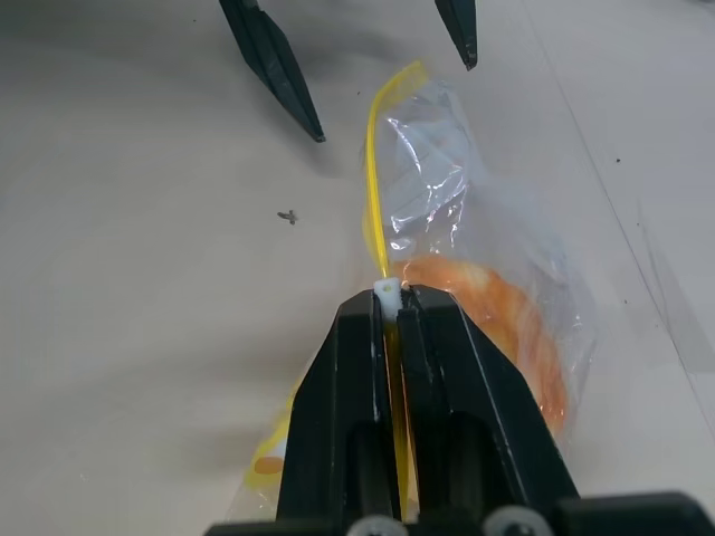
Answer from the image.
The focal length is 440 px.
**Could you estimate how far the surface at (44,443) is from the camera (inches)?**
5.0 in

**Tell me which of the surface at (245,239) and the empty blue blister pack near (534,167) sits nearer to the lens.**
This image doesn't seem to have an empty blue blister pack in it.

**What's the depth to the snack near (503,324) (inches)?**
6.0 in

**What's the length of the vector from the surface at (594,135) to the surface at (502,292) (inches)?**
8.2 in

